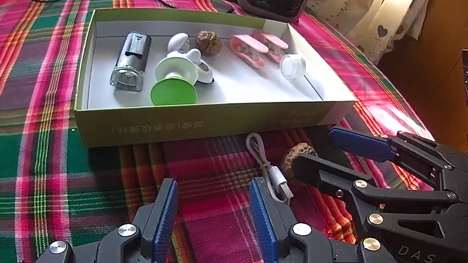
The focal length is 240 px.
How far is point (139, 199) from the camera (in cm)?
13.4
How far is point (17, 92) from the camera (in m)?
0.155
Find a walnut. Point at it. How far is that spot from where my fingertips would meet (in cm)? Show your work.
Where the fingertips would meet: pixel (212, 185), depth ≈ 13.1 cm
Walnut: pixel (207, 41), depth ≈ 22.9 cm
Forward = object depth − fingertip depth = 22.9 − 13.1 = 9.8 cm
Right of the fingertips ≈ -0.5 cm
Down from the fingertips ≈ -11.7 cm
Distance = √(forward² + right² + down²) = √(9.8² + (-0.5)² + (-11.7)²) = 15.3 cm
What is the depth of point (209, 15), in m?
0.250
